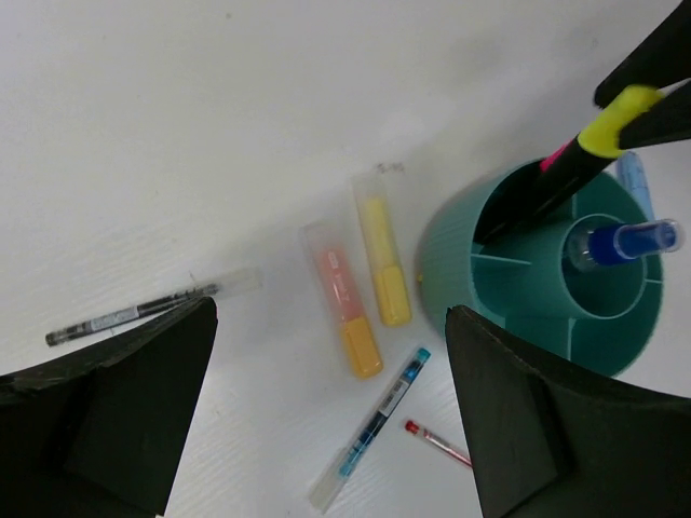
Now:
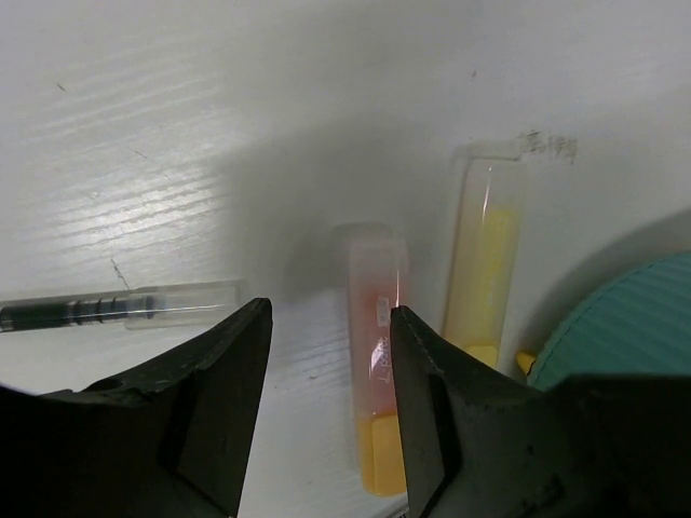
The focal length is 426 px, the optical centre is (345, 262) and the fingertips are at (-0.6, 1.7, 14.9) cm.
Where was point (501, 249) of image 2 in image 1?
[381, 217]
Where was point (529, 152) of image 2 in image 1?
[381, 173]
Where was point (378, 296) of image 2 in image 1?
[328, 252]
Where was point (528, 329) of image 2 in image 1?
[415, 261]
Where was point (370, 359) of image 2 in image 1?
[334, 289]
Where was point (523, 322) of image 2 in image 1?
[411, 257]
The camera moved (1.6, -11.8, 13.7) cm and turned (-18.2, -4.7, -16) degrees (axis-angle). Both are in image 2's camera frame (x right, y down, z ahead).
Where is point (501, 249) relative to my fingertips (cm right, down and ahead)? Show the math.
In image 1: (381, 217)
Lens distortion: small
Without the rotation = (381, 217) rotated by (18.2, 4.7, 16) degrees = (453, 89)
Shift in y = 89 - 249 = -160 px
Pixels from centre = 89 - 262 = -173 px
Depth = (focal length · move down - pixels from centre · move ahead) / shift = (426 · (-11.8) - (-173) · 13.7) / (-160) = (-5026.8 - (-2370.1)) / (-160) = -2656.7 / (-160) = 16.6 cm
Right of the camera = (x - centre x) · depth / focal length = (501 - 345) · 16.6 / 426 = 6.1 cm
Down from the camera = (y - centre y) · depth / focal length = (249 - 262) · 16.6 / 426 = -0.5 cm
Offset = (right, down, depth) - fingertips = (6.1, -0.5, 16.6) - (-0.6, 1.7, 14.9) = (6.7, -2.2, 1.7) cm
Between the fingers? no
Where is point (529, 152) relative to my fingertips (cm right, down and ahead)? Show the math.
In image 1: (381, 173)
Lens distortion: small
Without the rotation = (381, 173) rotated by (18.2, 4.7, 16) degrees = (470, 37)
Shift in y = 37 - 152 = -115 px
Pixels from centre = 37 - 262 = -225 px
Depth = (focal length · move down - pixels from centre · move ahead) / shift = (426 · (-11.8) - (-225) · 13.7) / (-115) = (-5026.8 - (-3082.5)) / (-115) = -1944.3 / (-115) = 16.9 cm
Right of the camera = (x - centre x) · depth / focal length = (529 - 345) · 16.9 / 426 = 7.3 cm
Down from the camera = (y - centre y) · depth / focal length = (152 - 262) · 16.9 / 426 = -4.4 cm
Offset = (right, down, depth) - fingertips = (7.3, -4.4, 16.9) - (-0.6, 1.7, 14.9) = (7.9, -6.1, 2.0) cm
Between the fingers? no
